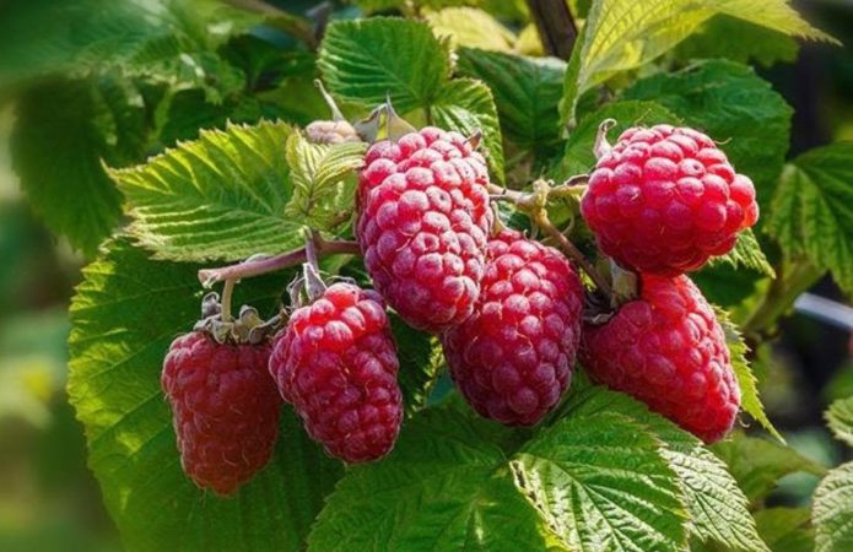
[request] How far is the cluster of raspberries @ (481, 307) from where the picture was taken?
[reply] 10.5 inches
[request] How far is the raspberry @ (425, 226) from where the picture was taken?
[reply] 10.2 inches
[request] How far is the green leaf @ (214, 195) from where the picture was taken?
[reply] 12.0 inches
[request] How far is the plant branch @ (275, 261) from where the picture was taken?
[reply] 11.0 inches
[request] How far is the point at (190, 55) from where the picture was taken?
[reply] 14.8 inches
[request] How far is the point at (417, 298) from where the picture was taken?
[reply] 10.1 inches
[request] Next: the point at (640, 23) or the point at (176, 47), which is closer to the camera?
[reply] The point at (640, 23)
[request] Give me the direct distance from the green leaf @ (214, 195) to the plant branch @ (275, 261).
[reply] 1.1 inches
